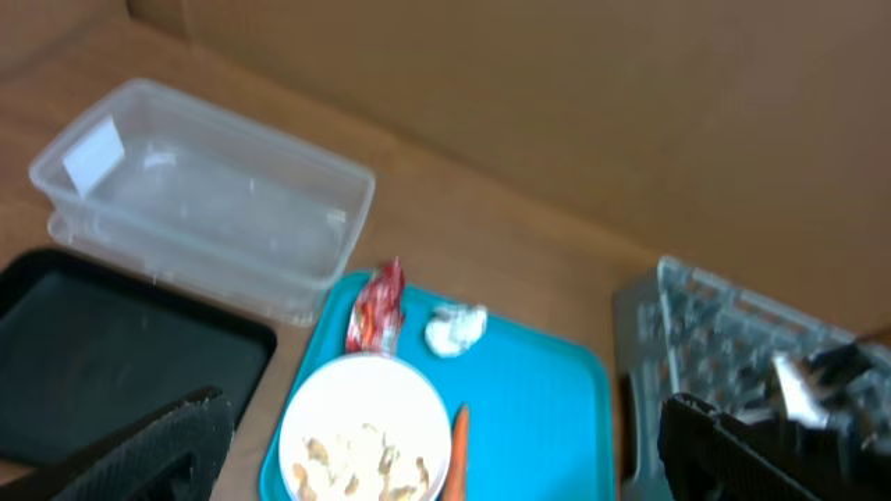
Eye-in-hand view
How far is it from the small orange carrot at (455, 480) over to the red wrapper at (376, 319)? Report lengths in cm. Number only.
Answer:
20.5
What width must the gripper clear to close on the red wrapper? Report lengths in cm. Number only.
Answer:
5.6
What length does the red wrapper have? Report lengths in cm. Number only.
Answer:
11.3
